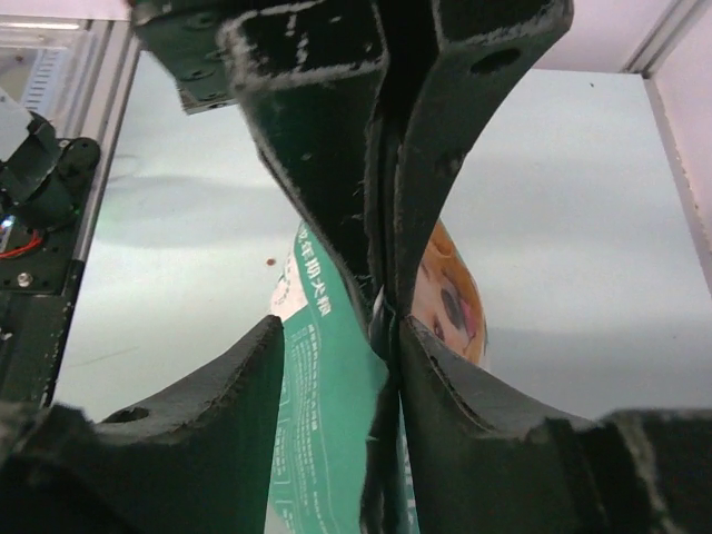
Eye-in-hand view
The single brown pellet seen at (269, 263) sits 53.0 cm from the camera.
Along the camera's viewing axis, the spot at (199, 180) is 56.7 cm out.
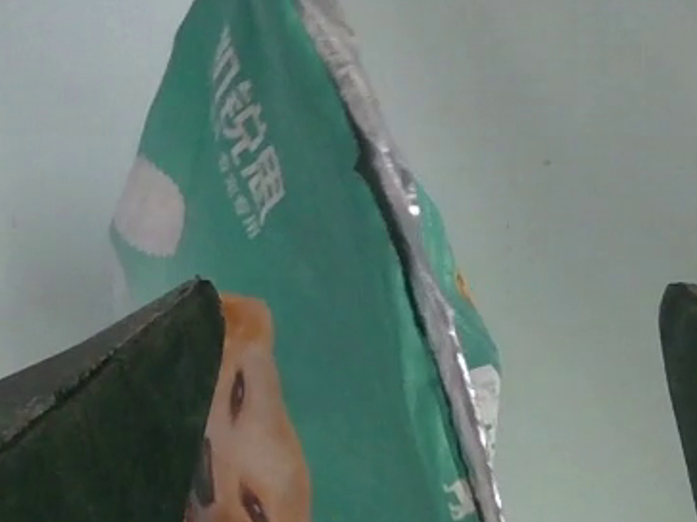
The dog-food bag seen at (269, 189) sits 25.0 cm from the camera.
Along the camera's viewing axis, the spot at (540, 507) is 52.0 cm out.
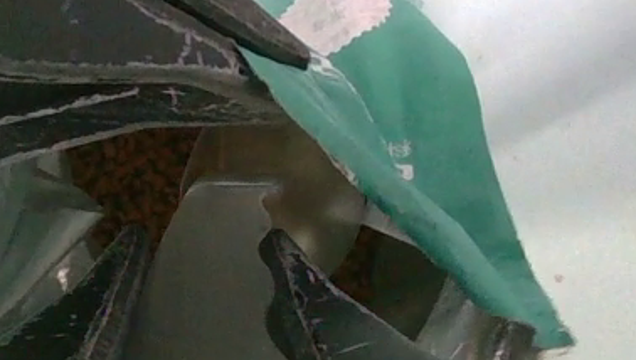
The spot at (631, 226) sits 44.7 cm from the camera.
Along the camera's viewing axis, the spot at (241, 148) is 18.4 cm out.
